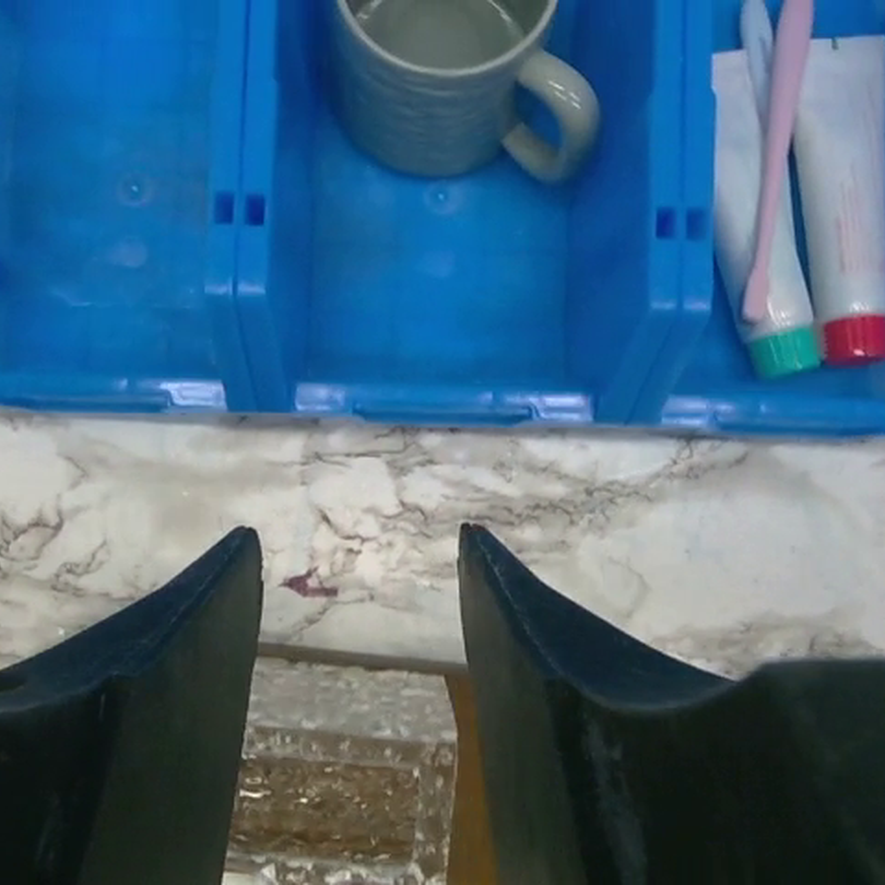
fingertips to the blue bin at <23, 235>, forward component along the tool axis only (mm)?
Around 231 millimetres forward.
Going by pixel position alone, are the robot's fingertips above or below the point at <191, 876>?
In the picture, the robot's fingertips are above the point at <191, 876>.
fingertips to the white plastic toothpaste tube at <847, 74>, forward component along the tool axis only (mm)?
Around 278 millimetres forward.
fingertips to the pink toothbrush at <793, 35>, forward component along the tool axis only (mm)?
Around 291 millimetres forward.
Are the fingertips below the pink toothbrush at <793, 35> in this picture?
Yes.
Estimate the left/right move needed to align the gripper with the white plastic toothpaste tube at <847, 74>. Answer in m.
Close to 0.230 metres right.
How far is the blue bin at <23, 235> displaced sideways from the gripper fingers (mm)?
174 millimetres left, roughly.
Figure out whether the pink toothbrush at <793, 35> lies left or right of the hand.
I'd say right.
